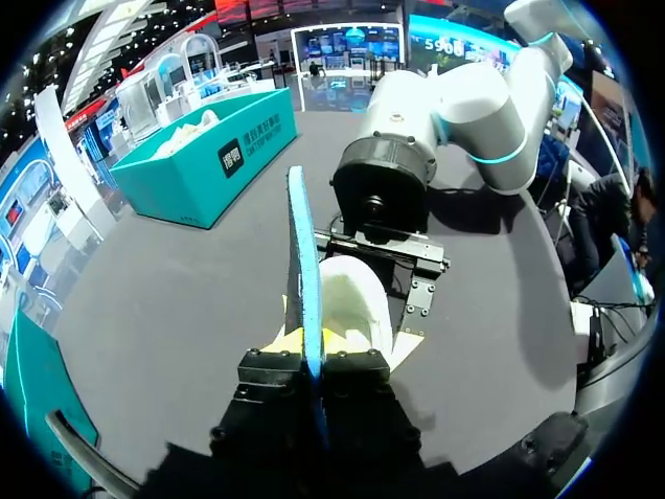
What is the range offset of the surface at x=142, y=321 behind the surface at x=345, y=363? Answer: 13.0 cm.
Determine the distance from the surface at x=283, y=111 to the surface at x=443, y=407. Answer: 59.4 cm.
Give me the depth of the surface at x=247, y=160. Answer: 36.8 cm.
How far is the surface at x=247, y=160 to the surface at x=382, y=207? Answer: 32.1 cm.
